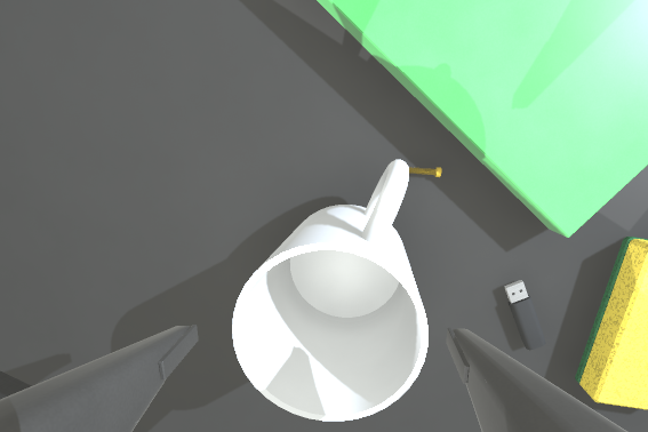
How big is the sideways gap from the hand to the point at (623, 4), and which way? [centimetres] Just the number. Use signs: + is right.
+14.6
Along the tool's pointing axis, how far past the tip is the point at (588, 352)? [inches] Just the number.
4.5
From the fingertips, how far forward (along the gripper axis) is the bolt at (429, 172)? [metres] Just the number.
0.120
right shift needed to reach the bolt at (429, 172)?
Yes.
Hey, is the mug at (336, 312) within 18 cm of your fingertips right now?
Yes.
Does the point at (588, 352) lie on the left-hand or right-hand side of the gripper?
right
